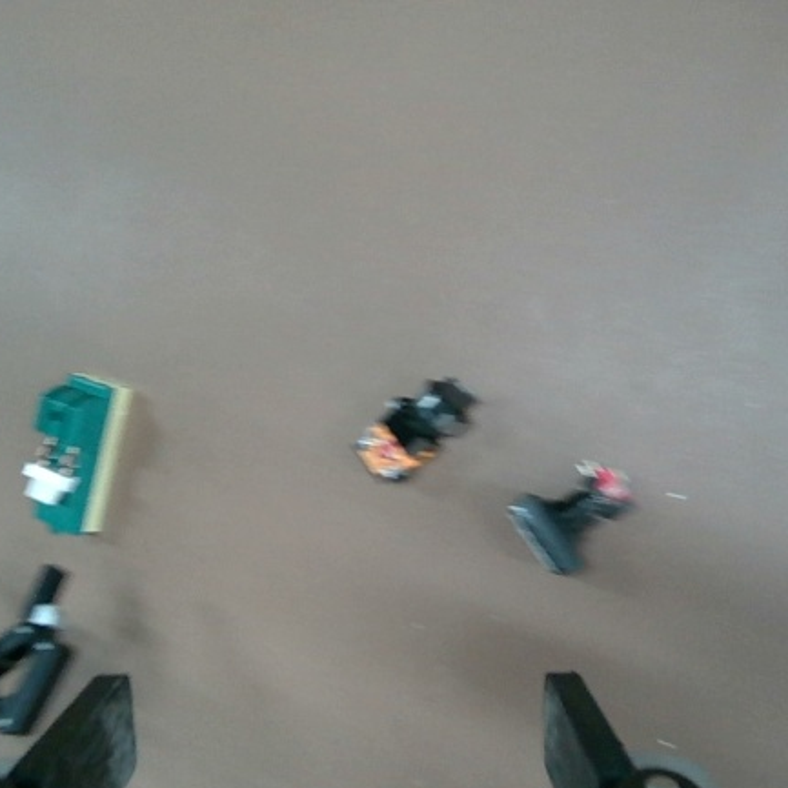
To get the tool pointing straight at the load switch, which way do I go and by how much? Measure in cm. 21.9 left; 0.5 up
How far does the hand have to reach forward to get level with the load switch? Measure in cm. 37.1
